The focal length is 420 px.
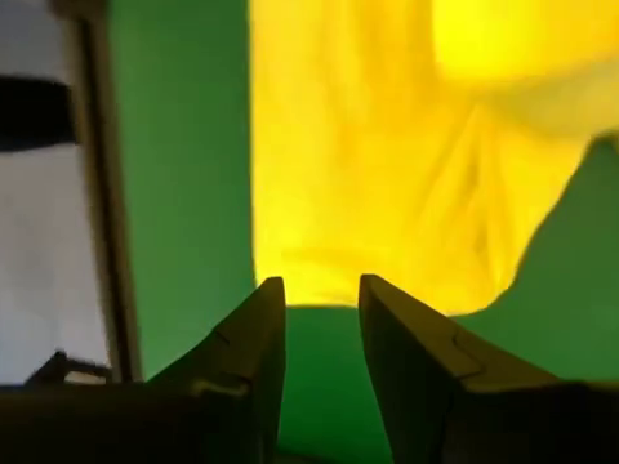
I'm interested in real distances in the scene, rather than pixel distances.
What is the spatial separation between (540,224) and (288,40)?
0.108 m

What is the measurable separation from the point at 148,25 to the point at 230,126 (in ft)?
0.148

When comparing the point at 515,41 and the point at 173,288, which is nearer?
the point at 515,41

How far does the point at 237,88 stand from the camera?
149mm

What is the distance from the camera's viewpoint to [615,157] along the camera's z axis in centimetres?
14.0

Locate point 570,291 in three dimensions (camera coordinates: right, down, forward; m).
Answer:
(0.096, 0.022, 0.160)

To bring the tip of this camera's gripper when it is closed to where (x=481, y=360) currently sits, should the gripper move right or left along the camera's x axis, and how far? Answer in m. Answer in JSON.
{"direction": "right", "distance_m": 0.023}

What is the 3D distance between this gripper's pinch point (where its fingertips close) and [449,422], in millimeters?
51

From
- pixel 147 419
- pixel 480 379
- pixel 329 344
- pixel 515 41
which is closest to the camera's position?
pixel 147 419

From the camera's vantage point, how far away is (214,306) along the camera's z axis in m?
0.190

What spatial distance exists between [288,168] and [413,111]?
0.048 meters

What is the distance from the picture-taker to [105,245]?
0.186 meters

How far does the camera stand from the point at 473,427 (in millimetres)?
56

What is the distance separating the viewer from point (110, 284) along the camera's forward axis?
0.195m

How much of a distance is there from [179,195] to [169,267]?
3.6cm

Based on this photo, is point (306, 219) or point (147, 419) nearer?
point (147, 419)

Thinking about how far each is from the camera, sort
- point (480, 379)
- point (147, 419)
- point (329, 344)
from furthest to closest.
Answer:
point (329, 344)
point (480, 379)
point (147, 419)

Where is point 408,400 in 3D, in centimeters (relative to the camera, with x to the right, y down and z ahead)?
(1.8, 3.0, 7.7)

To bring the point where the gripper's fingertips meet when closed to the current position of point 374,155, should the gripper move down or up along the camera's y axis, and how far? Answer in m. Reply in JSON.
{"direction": "up", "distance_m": 0.046}

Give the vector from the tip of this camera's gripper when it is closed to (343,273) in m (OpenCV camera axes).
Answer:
(0.010, -0.002, 0.062)

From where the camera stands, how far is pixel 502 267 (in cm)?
16.0

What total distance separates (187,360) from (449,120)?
4.61 inches

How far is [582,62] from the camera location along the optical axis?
0.131m

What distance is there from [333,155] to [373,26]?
0.143 feet

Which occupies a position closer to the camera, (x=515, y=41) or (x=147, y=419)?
(x=147, y=419)

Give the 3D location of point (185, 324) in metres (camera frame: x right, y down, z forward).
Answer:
(-0.060, 0.044, 0.197)

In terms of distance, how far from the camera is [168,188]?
6.67 inches
